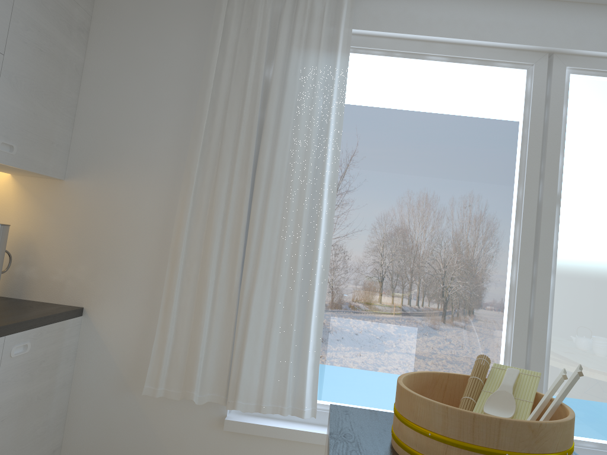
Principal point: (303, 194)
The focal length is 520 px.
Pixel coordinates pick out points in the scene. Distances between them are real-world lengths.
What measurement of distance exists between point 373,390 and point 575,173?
144 centimetres

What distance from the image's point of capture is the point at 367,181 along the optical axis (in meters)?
2.61

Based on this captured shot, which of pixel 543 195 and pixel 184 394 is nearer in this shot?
pixel 184 394

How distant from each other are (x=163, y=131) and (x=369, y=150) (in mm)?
1025

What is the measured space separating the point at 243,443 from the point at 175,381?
430 mm

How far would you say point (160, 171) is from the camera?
8.47 ft

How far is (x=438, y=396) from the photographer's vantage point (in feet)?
4.40

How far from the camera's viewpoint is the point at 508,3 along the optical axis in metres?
2.58

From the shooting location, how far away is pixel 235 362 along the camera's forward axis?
2341 mm

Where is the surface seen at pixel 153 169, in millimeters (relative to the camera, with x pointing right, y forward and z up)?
(-737, 2585, 125)

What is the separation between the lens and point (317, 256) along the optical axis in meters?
2.41

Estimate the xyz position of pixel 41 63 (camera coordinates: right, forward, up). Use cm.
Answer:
(-115, 230, 58)

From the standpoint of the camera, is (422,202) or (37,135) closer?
(37,135)

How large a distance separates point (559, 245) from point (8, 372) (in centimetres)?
245

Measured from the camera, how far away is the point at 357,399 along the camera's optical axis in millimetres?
2504

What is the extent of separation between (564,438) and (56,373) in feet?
6.89

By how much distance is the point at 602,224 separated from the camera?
2529 millimetres

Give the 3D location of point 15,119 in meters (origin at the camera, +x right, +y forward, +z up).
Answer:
(-1.19, 2.17, 0.31)

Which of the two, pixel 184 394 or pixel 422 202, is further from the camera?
pixel 422 202

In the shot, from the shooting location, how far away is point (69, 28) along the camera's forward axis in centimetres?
250

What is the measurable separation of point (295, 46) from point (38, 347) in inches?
69.0
